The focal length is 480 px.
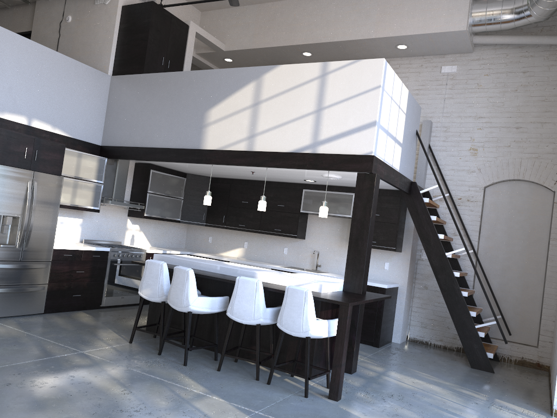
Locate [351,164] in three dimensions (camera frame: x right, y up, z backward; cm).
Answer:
(82, 58, -542)

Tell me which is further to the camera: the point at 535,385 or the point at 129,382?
the point at 535,385

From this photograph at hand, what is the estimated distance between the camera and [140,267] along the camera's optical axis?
752cm

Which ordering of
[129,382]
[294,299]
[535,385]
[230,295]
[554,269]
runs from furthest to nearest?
[554,269], [535,385], [230,295], [294,299], [129,382]

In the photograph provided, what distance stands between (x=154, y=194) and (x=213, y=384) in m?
4.48

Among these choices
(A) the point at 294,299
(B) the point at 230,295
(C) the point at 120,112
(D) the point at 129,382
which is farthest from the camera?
(C) the point at 120,112

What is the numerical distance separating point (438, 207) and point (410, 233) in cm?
61

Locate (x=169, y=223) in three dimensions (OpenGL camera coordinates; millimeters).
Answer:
(-2025, -140, -9001)

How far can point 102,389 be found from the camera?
3815mm

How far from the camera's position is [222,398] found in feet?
13.0

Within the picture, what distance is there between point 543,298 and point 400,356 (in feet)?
7.68

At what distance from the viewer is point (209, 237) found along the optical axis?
917 centimetres

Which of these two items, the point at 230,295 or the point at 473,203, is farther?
the point at 473,203

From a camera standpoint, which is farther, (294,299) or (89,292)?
(89,292)

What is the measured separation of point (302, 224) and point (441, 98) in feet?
9.88

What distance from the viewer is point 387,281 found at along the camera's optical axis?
294 inches

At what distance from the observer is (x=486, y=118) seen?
7370 mm

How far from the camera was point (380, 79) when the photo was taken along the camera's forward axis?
5377mm

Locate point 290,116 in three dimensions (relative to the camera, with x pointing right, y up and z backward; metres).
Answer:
(0.14, 1.22, -5.88)

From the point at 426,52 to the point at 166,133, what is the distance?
4.34 meters

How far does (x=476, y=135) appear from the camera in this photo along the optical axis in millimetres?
7421

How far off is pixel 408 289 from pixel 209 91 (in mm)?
4148

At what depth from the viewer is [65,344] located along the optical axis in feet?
16.2
